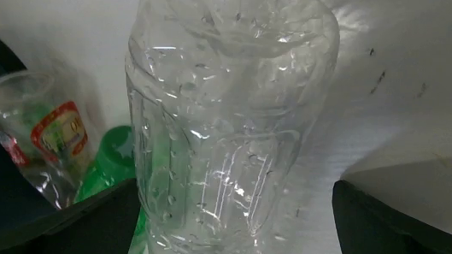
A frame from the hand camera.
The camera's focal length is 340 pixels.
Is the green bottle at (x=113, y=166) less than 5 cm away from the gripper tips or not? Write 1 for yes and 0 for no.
0

